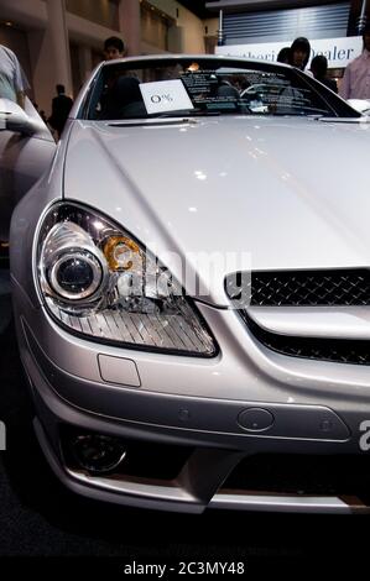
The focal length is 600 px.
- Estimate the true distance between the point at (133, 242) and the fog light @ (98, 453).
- 1.8 feet.
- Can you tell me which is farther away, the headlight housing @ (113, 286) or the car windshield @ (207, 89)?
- The car windshield.
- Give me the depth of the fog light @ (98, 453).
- 5.1 feet.
